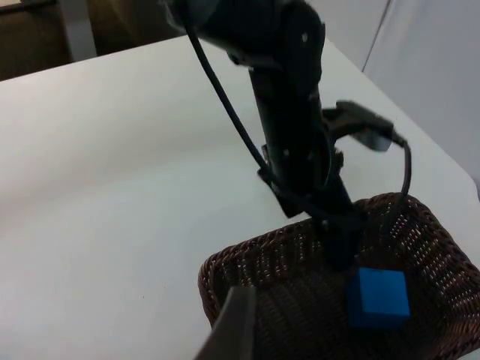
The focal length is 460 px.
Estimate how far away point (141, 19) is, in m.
1.89
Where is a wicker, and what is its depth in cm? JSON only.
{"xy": [301, 322], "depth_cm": 51.4}
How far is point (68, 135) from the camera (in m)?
0.66
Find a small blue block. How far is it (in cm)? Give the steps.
Location: (377, 299)
Endpoints: (347, 298), (407, 298)
Apparent size = 407 − 347 = 60 px
Actual size ≈ 6.4 cm
Distance from the camera = focal length × actual size / apparent size = 460 × 6.4 / 60 = 49.1 cm
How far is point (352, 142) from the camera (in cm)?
70.5
